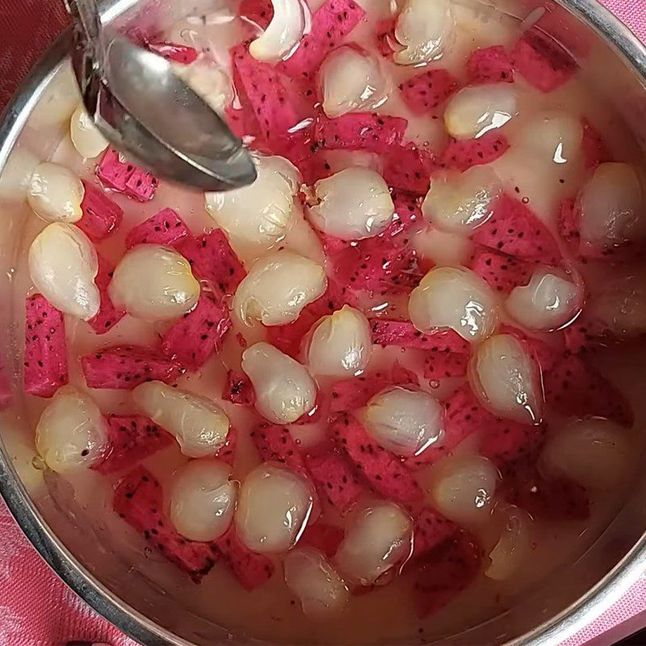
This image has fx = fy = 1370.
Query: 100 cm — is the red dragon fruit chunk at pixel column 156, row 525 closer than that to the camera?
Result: yes
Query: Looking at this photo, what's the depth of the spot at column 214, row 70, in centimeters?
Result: 45.2 cm
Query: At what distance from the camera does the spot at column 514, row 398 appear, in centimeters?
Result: 42.8 cm
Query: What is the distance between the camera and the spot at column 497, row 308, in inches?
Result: 17.3 in
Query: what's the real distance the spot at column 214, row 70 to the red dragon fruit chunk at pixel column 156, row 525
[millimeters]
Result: 149 mm
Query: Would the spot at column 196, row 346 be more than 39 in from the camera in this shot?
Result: no
